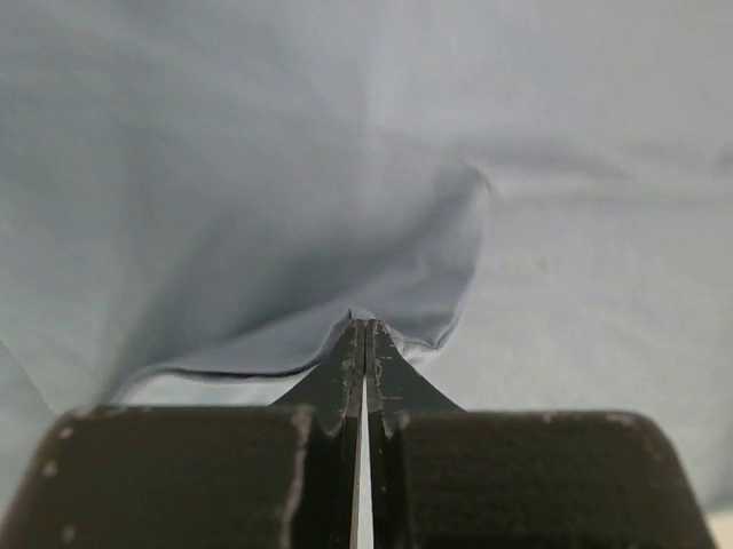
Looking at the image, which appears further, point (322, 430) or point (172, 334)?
point (172, 334)

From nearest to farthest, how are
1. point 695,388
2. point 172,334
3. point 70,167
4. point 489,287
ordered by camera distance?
point 70,167, point 172,334, point 489,287, point 695,388

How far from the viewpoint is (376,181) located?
192 millimetres

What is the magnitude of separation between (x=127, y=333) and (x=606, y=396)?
0.27 m

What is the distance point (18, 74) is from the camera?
0.486ft

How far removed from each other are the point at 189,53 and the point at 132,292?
95 mm

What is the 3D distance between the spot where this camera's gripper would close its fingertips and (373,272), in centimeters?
5.9

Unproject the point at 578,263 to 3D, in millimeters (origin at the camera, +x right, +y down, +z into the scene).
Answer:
(114, -7, 241)

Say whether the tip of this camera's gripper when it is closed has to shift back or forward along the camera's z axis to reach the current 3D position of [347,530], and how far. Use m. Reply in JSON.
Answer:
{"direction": "back", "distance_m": 0.078}

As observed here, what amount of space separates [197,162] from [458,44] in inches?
4.69

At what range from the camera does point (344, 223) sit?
19.4cm

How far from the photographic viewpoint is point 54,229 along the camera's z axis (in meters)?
0.16

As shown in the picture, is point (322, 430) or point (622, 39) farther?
point (622, 39)

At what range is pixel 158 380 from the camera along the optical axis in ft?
0.63

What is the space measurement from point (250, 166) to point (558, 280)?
0.557ft

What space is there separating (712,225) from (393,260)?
203 millimetres

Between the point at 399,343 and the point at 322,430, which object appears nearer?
the point at 322,430

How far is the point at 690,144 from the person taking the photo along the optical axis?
237 millimetres

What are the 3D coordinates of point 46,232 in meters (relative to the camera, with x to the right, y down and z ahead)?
(-0.122, -0.017, 0.164)

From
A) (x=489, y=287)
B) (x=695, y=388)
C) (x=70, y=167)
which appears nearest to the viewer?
(x=70, y=167)

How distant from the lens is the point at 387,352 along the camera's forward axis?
0.367 ft

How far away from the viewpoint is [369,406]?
0.08m

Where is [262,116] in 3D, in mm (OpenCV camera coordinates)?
(-42, -63, 173)

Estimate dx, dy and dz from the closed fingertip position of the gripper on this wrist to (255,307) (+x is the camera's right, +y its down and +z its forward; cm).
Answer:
(-4.8, -0.4, 4.5)

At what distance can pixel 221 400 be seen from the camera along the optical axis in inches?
7.93

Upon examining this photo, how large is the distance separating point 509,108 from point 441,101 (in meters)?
0.03

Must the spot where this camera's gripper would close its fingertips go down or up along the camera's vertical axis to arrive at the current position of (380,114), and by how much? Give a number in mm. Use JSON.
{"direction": "up", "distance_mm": 85}
